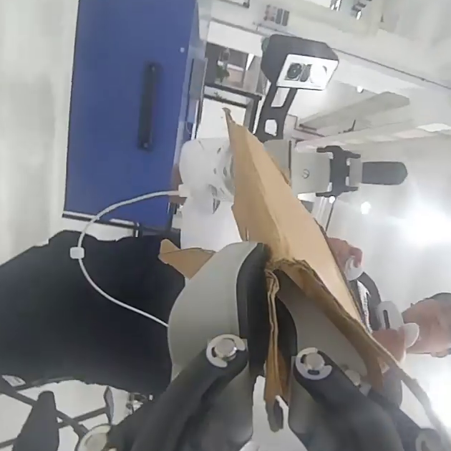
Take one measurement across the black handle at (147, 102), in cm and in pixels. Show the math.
Actual span ≈ 13.5 cm
Edge pixels: (142, 148), (153, 62)
Span in the image = √((153 − 142)² + (148 − 62)²) = 87 px
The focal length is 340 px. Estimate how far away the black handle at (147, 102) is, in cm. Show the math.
Distance from the camera = focal length × actual span / span in the image = 340 × 13.5 / 87 = 52.8 cm
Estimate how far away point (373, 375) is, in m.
0.094
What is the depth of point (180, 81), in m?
0.564
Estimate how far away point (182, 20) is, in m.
0.537
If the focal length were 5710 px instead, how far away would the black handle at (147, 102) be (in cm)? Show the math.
Distance from the camera = focal length × actual span / span in the image = 5710 × 13.5 / 87 = 886.0 cm
